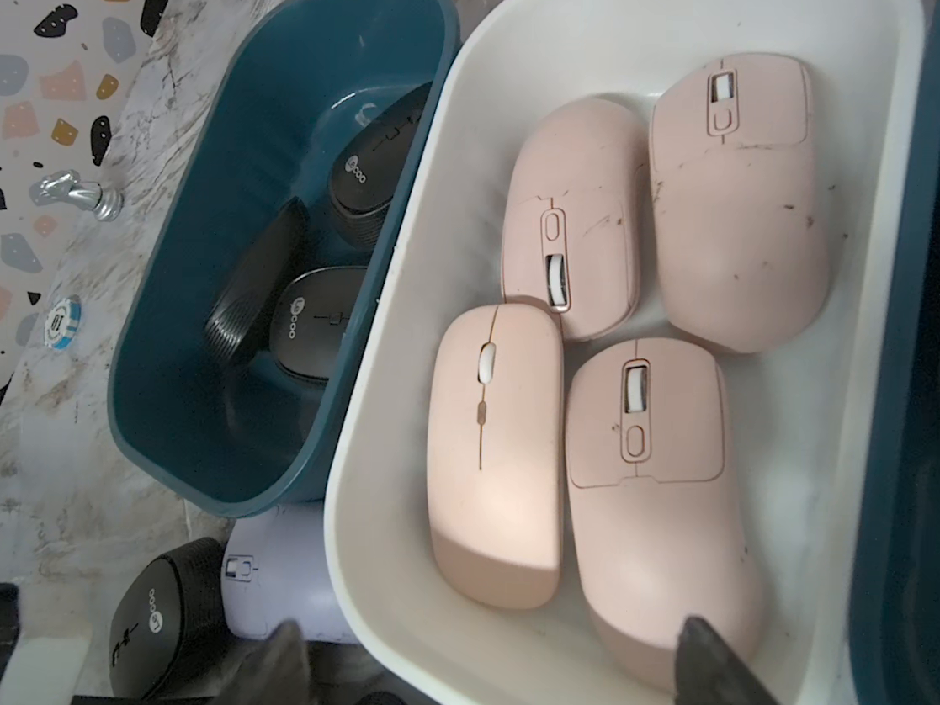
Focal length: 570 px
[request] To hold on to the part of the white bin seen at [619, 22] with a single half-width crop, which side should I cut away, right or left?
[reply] Left.
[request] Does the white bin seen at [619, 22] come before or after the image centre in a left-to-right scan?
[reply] After.
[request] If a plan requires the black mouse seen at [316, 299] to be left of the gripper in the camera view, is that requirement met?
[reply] Yes.
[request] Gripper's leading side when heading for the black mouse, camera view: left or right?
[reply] Left.
